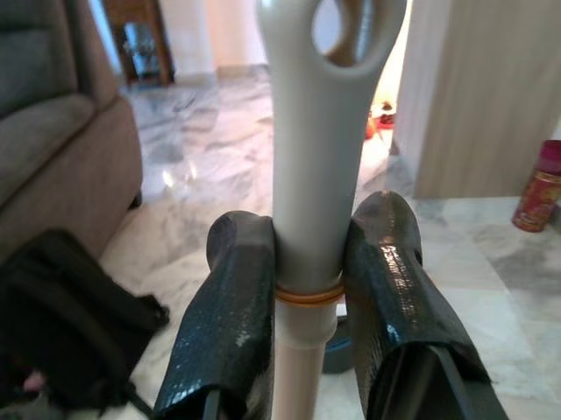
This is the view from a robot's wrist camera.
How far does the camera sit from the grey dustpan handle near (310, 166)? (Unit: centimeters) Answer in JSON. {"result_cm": 7.7}
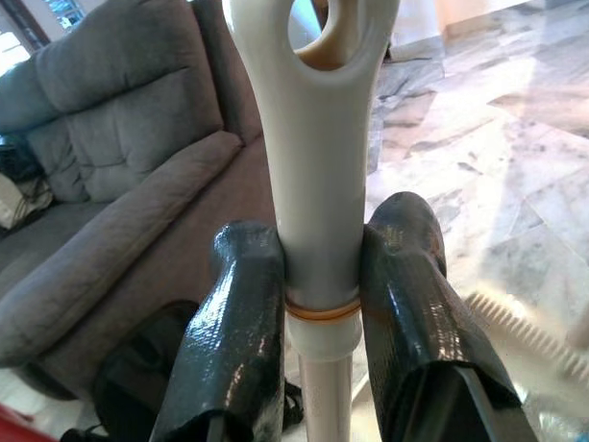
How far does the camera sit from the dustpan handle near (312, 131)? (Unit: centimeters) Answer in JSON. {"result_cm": 7.0}
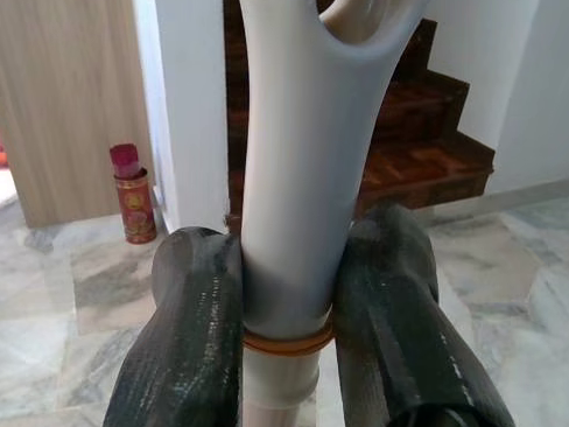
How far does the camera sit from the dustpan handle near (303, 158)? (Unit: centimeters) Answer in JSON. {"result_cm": 7.7}
